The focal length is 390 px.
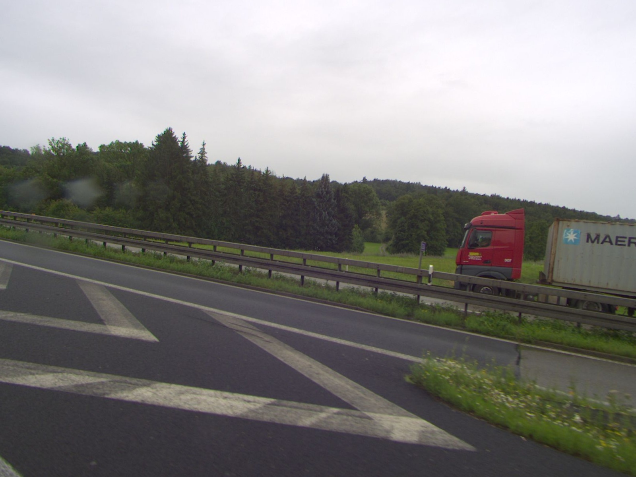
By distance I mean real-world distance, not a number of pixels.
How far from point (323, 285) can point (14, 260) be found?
9642 millimetres

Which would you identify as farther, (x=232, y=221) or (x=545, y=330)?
(x=232, y=221)

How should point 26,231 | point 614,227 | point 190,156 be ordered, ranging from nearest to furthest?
point 614,227 < point 26,231 < point 190,156

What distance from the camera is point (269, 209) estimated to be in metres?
78.2

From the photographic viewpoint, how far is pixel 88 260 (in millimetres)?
14545

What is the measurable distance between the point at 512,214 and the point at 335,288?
894 centimetres

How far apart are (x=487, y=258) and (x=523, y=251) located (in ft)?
4.54

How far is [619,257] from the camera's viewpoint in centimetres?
1456

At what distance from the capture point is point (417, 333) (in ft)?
27.3

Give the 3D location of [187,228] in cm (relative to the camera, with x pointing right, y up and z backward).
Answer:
(-2352, 174, -7054)

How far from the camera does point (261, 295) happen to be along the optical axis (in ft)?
36.5

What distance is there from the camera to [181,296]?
9130 mm

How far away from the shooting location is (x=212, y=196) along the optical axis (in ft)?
240

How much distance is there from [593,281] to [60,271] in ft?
58.9

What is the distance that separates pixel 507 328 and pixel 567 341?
1248mm

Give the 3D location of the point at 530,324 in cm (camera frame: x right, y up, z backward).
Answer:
(539, -211, -994)

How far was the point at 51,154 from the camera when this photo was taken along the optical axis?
3103 inches

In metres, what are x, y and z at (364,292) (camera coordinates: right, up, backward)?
(1.58, -1.78, -13.37)

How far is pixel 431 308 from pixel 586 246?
25.5 ft

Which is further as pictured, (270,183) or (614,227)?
(270,183)

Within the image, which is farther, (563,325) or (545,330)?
(563,325)

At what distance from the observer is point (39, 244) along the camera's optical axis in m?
18.2

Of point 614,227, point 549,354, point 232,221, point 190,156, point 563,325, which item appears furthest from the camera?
point 232,221
